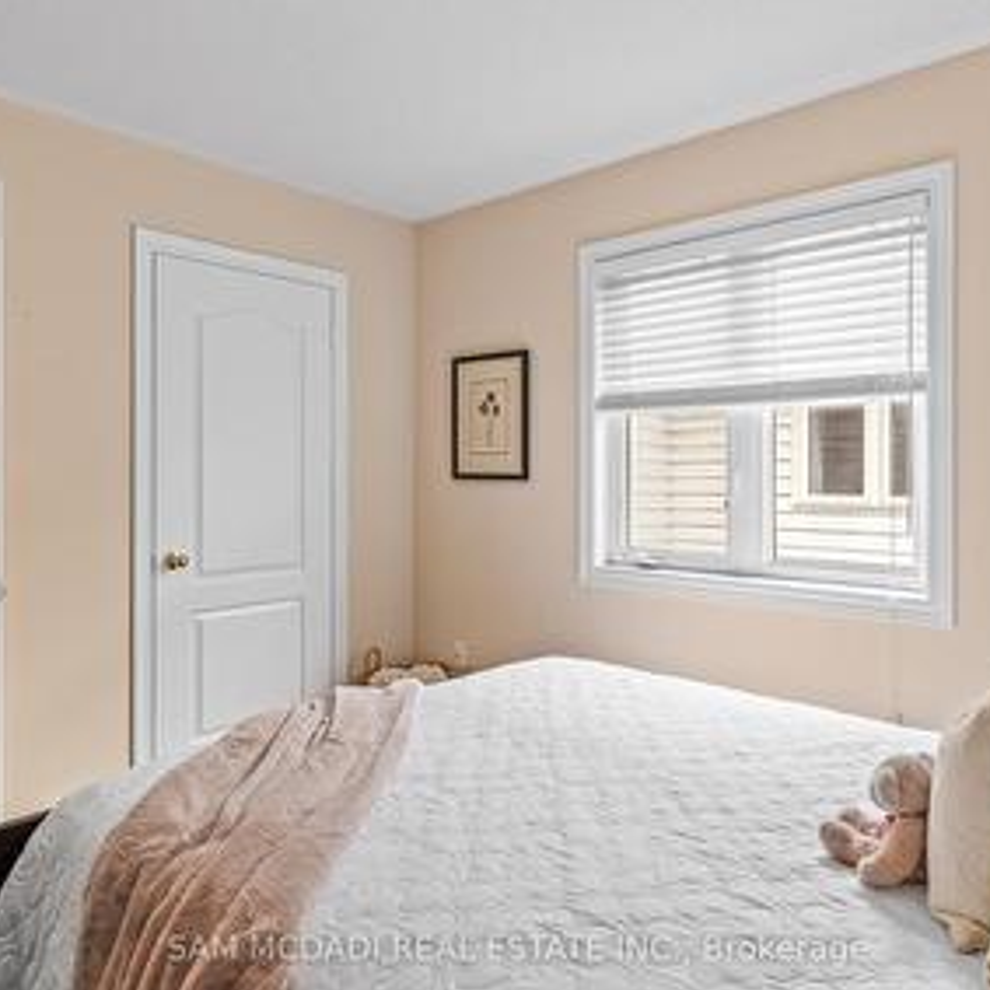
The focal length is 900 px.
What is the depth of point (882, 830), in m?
1.343
